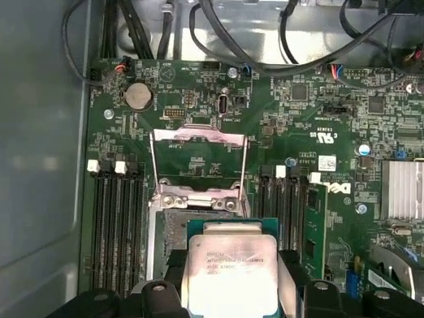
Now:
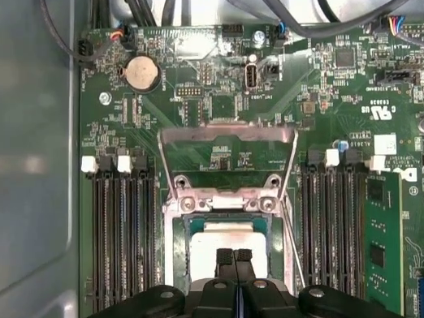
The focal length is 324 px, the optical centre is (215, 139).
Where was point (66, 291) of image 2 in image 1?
[68, 264]
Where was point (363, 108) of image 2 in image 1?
[311, 133]
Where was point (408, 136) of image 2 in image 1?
[346, 158]
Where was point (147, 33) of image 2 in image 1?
[144, 64]
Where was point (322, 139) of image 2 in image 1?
[277, 156]
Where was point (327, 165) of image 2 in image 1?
[277, 177]
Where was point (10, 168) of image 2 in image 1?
[37, 166]
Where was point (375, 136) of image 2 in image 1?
[319, 156]
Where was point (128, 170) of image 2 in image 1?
[123, 172]
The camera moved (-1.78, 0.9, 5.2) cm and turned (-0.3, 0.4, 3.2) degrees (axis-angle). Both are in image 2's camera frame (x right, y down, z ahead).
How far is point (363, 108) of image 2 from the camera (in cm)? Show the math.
Match in image 1: (311, 133)
Lens distortion: small
Without the rotation = (311, 133) rotated by (0.3, -0.4, -3.2) degrees = (308, 126)
Parallax in x = 308 - 363 = -55 px
Pixels from centre = 308 - 215 = 93 px
Depth = (focal length * move right - pixels from centre * move ahead) / parallax = (324 * (-1.78) - 93 * 5.2) / (-55) = (-576.72 - 483.6) / (-55) = -1060.32 / (-55) = 19.3 cm
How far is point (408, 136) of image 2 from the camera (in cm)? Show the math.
Match in image 1: (346, 158)
Lens distortion: small
Without the rotation = (346, 158) rotated by (0.3, -0.4, -3.2) degrees = (344, 149)
Parallax in x = 344 - 408 = -64 px
Pixels from centre = 344 - 215 = 129 px
Depth = (focal length * move right - pixels from centre * move ahead) / parallax = (324 * (-1.78) - 129 * 5.2) / (-64) = (-576.72 - 670.8) / (-64) = -1247.52 / (-64) = 19.5 cm
